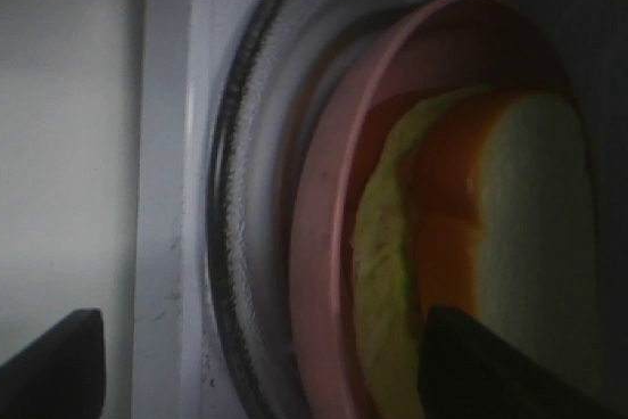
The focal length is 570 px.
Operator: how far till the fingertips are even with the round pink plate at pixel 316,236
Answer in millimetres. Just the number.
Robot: 44
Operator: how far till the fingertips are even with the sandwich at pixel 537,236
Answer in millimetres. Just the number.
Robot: 80
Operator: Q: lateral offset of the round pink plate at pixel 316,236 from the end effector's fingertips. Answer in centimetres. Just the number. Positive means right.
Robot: 1.5
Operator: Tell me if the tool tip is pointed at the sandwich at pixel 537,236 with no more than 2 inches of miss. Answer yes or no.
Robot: no
